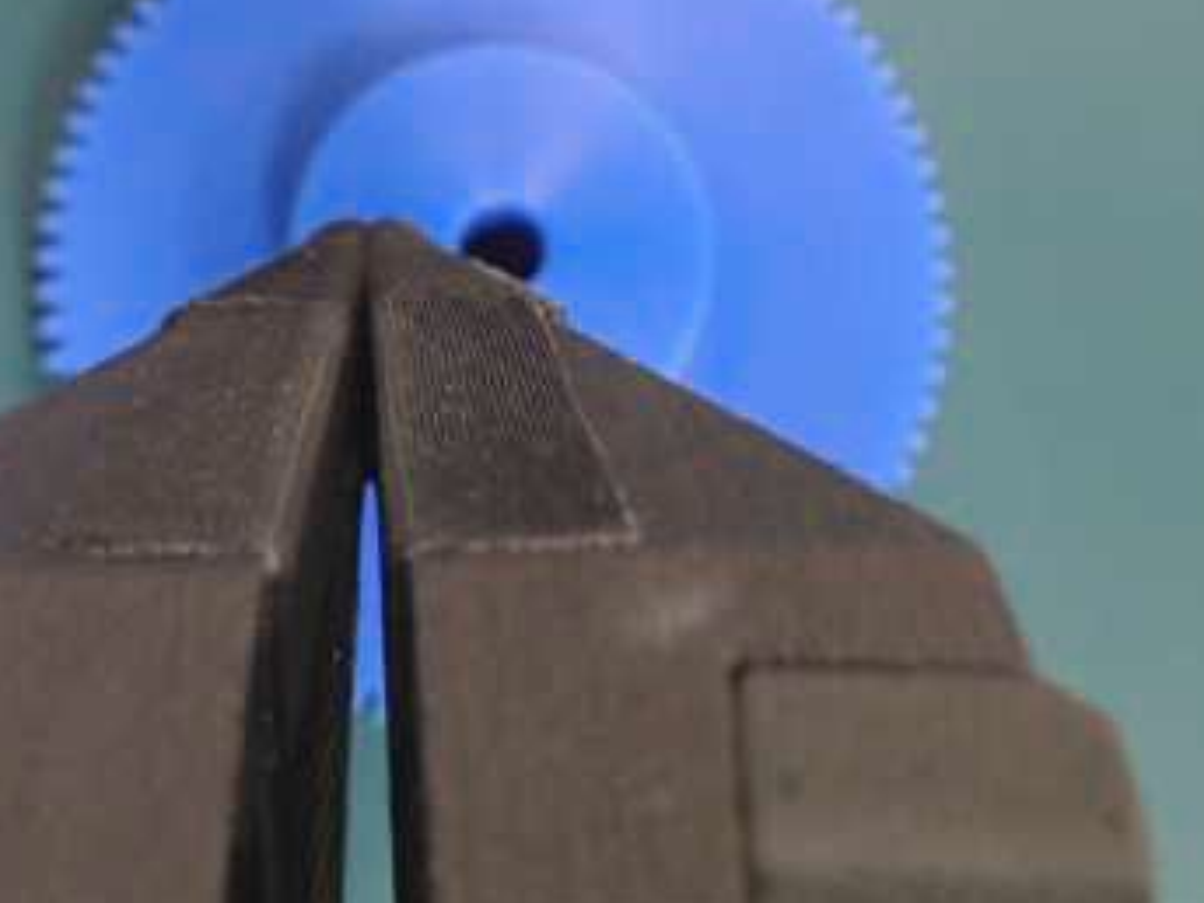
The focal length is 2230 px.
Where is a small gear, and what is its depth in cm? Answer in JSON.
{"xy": [558, 15], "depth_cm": 32.7}
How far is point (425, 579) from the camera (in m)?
0.10
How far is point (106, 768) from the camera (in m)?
0.09
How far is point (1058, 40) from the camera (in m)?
0.34
